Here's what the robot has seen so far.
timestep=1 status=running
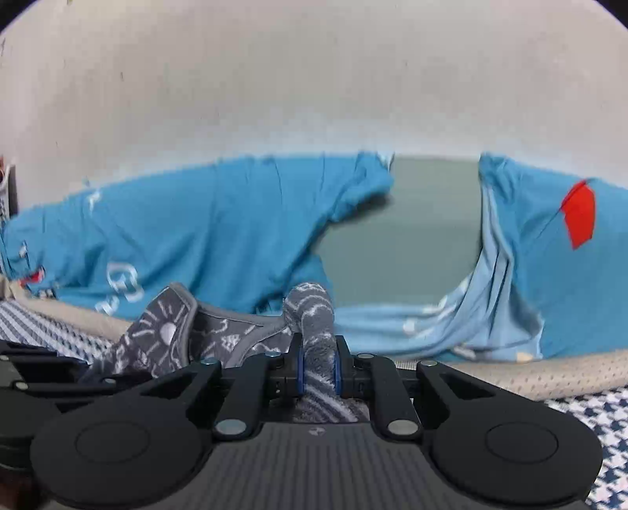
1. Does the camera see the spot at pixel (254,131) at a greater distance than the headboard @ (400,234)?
yes
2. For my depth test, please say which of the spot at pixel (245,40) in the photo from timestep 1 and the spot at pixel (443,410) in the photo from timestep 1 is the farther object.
spot at pixel (245,40) in the photo from timestep 1
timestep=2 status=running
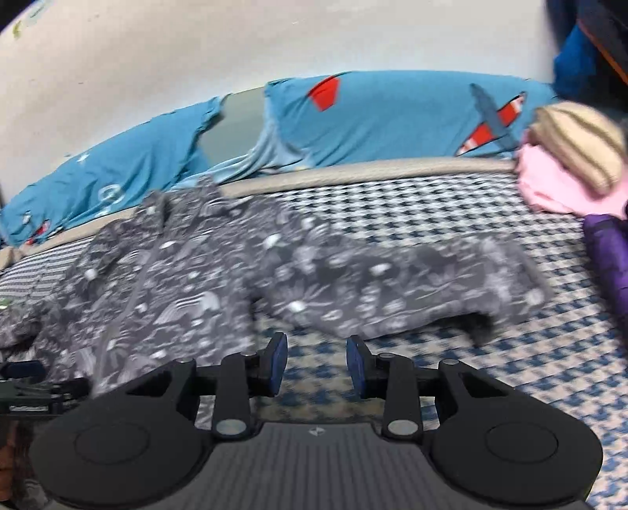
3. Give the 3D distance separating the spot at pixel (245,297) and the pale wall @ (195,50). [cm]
50.8
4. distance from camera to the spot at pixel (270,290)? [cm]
27.4
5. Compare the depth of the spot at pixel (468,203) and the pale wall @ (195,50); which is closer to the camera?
spot at pixel (468,203)
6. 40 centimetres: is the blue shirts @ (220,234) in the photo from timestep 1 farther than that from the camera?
no
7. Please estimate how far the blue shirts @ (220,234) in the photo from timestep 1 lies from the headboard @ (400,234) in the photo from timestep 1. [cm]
15.5
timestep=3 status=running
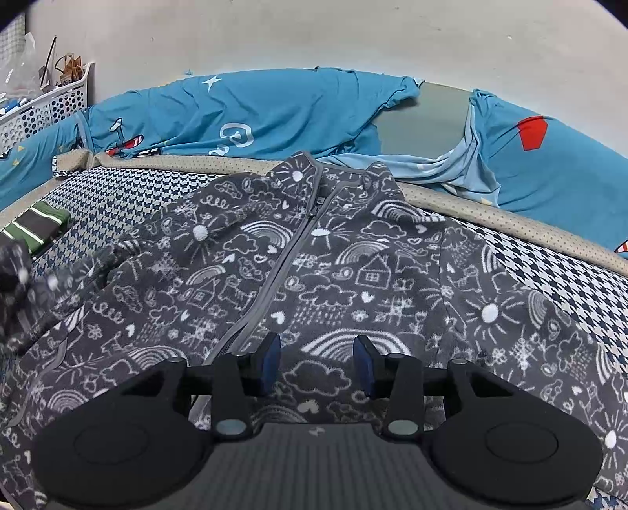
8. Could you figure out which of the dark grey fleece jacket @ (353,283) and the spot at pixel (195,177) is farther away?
spot at pixel (195,177)
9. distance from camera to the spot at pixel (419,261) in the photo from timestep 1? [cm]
21.2
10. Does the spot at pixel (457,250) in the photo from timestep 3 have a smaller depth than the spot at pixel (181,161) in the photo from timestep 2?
yes
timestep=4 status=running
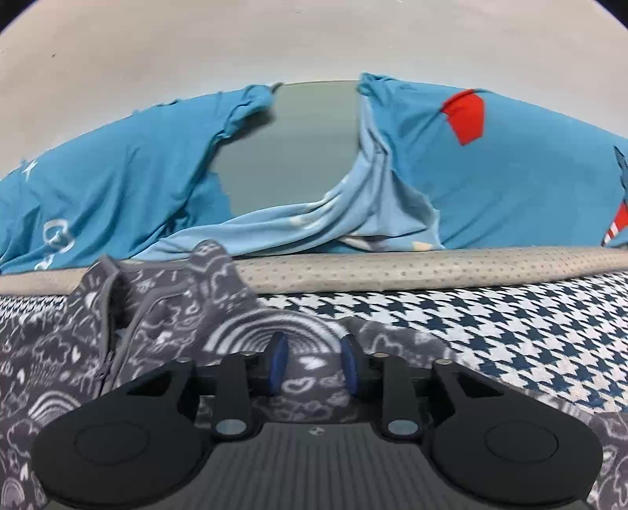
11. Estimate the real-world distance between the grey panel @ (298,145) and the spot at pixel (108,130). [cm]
22.8
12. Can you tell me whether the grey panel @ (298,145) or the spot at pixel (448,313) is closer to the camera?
spot at pixel (448,313)
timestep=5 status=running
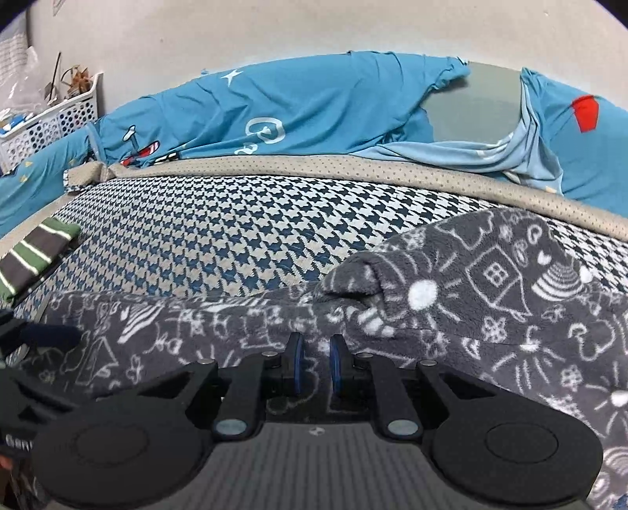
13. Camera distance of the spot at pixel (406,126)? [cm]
32.5
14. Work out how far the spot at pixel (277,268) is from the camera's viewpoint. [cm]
24.8
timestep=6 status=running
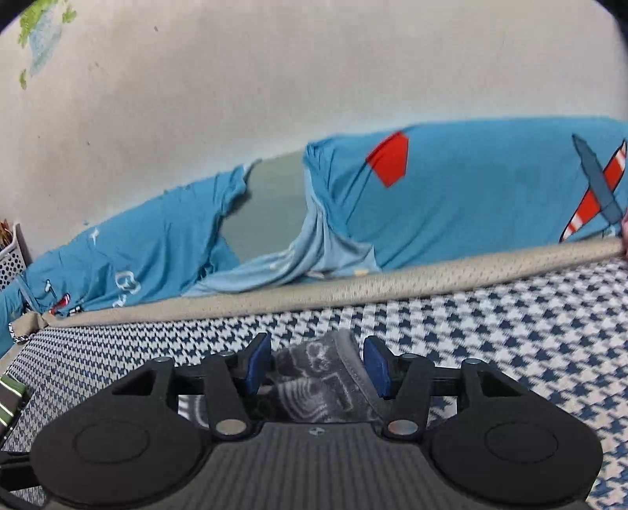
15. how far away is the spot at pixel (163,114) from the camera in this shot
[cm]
38.4
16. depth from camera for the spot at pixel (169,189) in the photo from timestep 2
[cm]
46.9
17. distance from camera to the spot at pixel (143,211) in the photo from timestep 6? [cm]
41.6
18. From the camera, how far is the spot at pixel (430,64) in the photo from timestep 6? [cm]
28.8
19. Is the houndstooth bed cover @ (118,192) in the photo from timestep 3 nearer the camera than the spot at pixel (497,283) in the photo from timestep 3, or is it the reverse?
spot at pixel (497,283) in the photo from timestep 3
